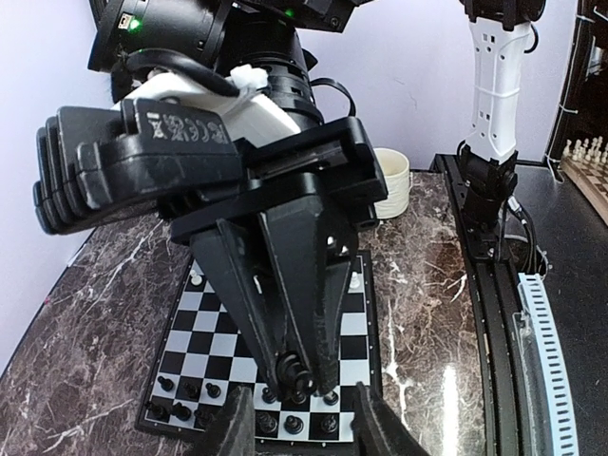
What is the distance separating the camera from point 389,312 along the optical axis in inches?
15.97

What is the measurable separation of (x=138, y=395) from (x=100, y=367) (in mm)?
84

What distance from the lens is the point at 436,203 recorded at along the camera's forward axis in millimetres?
550

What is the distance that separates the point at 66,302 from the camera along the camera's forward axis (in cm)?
46.8

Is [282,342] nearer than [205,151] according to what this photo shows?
No

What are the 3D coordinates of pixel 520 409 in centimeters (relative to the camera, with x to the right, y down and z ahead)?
(25.9, 20.9, 27.5)

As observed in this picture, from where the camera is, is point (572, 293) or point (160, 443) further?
point (572, 293)

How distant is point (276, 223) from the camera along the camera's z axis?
0.12 metres

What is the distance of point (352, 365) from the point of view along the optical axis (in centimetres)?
34.3

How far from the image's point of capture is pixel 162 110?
6.3 centimetres

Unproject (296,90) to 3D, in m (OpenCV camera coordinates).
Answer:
(0.000, -0.070, 0.154)

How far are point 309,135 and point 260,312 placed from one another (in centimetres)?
7.2

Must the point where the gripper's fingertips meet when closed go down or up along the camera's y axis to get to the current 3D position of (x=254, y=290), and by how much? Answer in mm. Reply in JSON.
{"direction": "up", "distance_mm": 29}

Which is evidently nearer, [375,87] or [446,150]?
[375,87]

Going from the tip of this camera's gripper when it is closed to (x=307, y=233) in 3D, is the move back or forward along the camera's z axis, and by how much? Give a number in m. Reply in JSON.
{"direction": "forward", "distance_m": 0.022}

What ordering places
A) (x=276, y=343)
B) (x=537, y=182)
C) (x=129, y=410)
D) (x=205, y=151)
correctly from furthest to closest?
1. (x=537, y=182)
2. (x=129, y=410)
3. (x=276, y=343)
4. (x=205, y=151)

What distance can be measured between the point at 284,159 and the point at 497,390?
1.206 feet

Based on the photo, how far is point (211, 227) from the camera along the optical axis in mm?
130

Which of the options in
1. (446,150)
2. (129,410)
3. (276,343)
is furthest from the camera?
(446,150)

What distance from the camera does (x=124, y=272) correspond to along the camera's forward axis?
0.51 metres

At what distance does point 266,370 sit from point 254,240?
5.4cm

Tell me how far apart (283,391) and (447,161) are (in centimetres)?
65.0

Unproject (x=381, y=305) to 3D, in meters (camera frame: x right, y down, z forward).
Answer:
(0.113, 0.101, 0.414)

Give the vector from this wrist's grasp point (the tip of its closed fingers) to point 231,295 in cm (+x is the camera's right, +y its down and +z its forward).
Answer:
(-2.9, -2.7, 3.6)

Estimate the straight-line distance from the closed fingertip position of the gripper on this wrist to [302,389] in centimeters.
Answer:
2.9

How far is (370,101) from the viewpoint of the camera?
62.3 centimetres

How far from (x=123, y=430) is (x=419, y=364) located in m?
0.37
